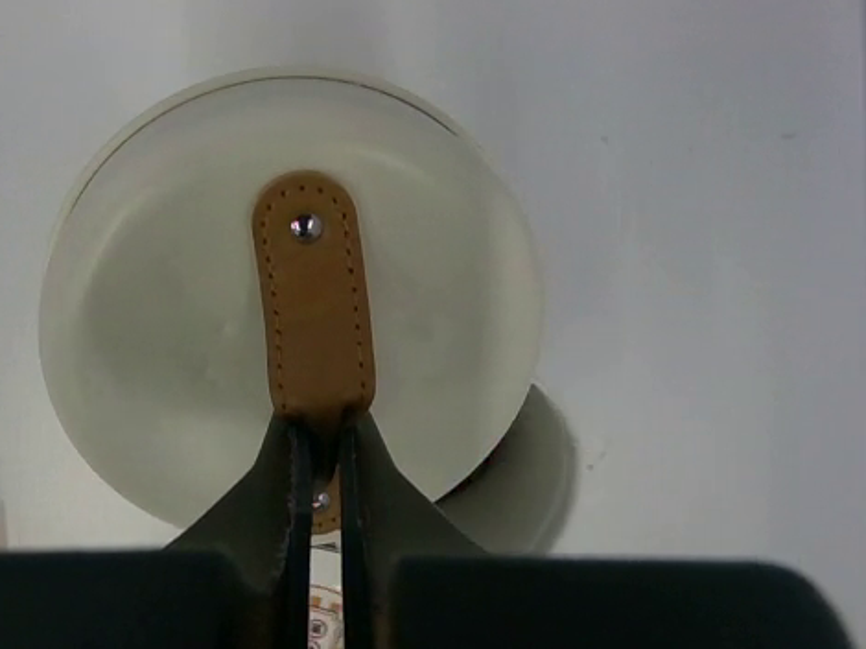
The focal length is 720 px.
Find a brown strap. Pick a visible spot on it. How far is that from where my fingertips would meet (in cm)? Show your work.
Where the fingertips would meet: pixel (326, 419), depth ≈ 14.9 cm
Brown strap: pixel (314, 270), depth ≈ 13.5 cm
Ahead = object depth − fingertip depth = 13.5 − 14.9 = -1.4 cm
Right of the fingertips ≈ -0.2 cm
Down from the fingertips ≈ -3.0 cm
Distance = √(ahead² + right² + down²) = √((-1.4)² + (-0.2)² + (-3.0)²) = 3.3 cm
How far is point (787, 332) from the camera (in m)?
0.44
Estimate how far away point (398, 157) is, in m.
0.14
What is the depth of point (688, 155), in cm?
42.8
